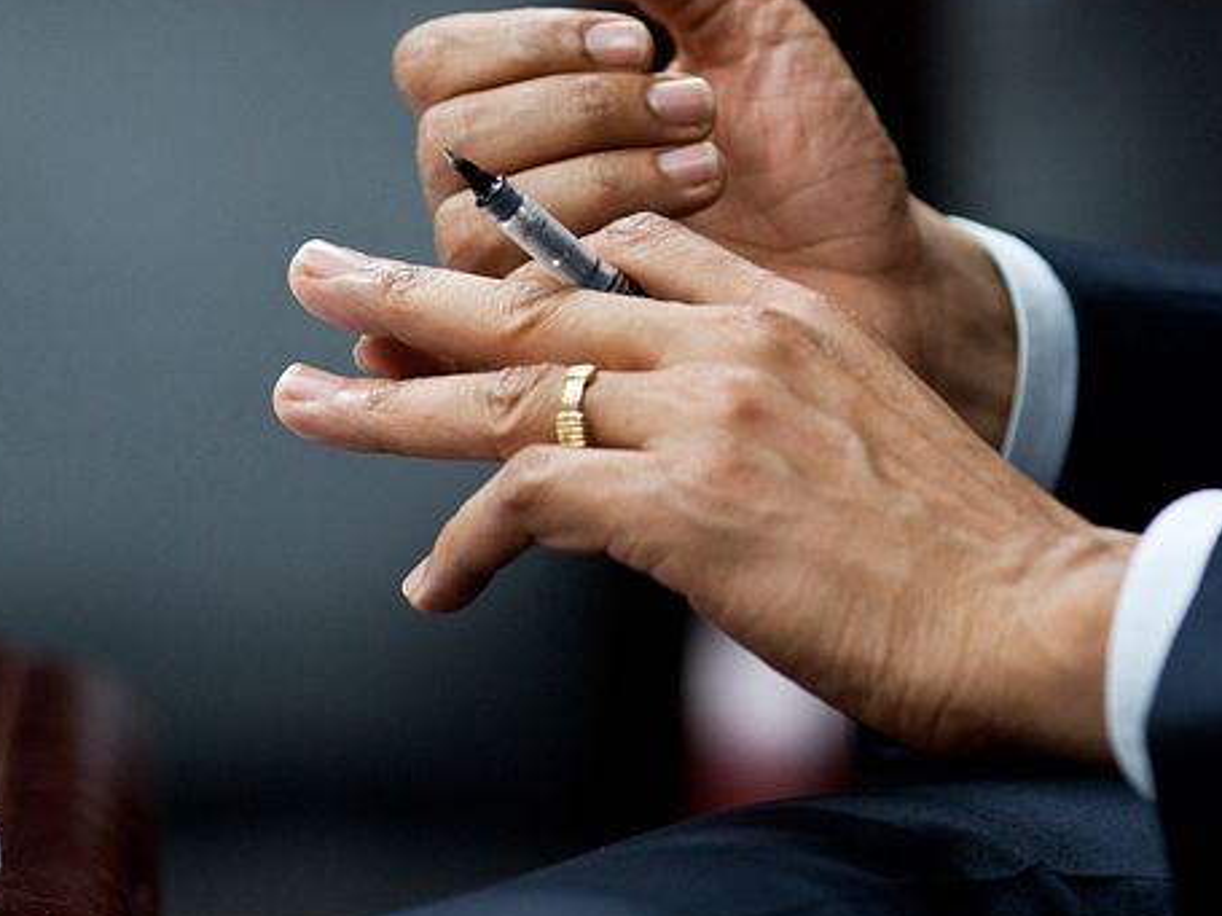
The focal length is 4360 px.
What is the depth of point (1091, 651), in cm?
101.0
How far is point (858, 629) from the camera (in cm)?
103.5
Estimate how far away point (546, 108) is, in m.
1.18
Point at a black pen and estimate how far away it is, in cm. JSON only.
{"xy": [538, 232], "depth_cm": 111.2}
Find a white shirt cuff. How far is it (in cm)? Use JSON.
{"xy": [1156, 619], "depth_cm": 100.1}
